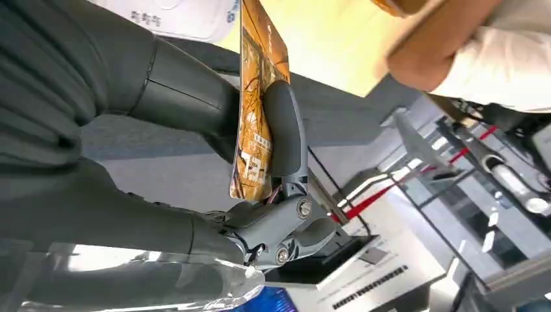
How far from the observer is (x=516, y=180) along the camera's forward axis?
1556 millimetres

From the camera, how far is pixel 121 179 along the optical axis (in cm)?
164.9

